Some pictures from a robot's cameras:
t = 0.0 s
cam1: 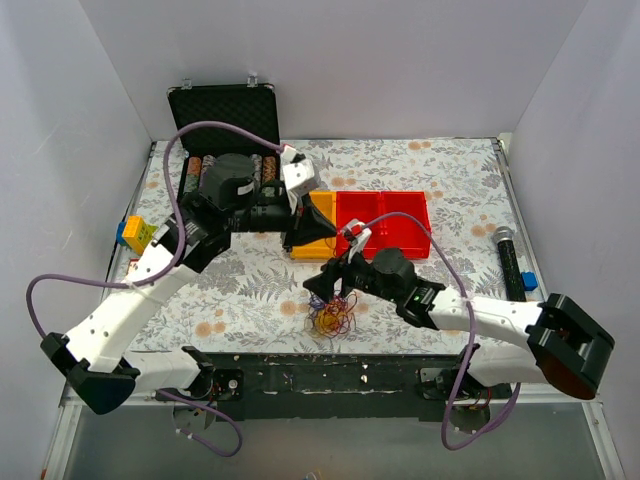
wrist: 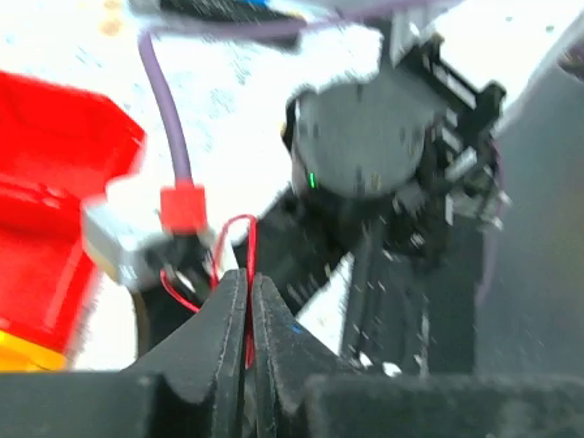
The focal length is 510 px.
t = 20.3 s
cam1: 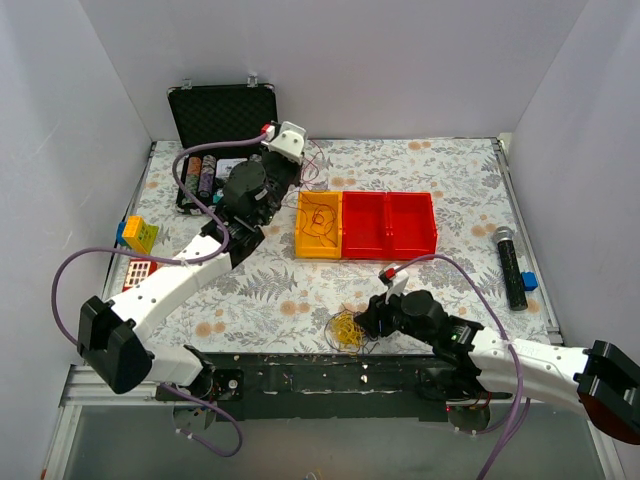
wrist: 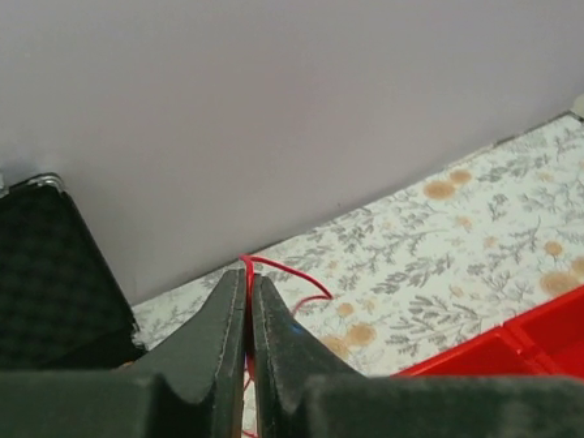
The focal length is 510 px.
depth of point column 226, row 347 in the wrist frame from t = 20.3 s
~9 centimetres.
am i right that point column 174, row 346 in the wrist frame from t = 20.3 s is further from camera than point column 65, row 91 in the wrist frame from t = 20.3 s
No.
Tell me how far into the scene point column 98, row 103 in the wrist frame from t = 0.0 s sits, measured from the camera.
~49 centimetres.
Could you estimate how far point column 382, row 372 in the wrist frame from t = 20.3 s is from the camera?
~53 centimetres.
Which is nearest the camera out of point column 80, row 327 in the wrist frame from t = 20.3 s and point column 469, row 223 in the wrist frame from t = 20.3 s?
Point column 80, row 327 in the wrist frame from t = 20.3 s.
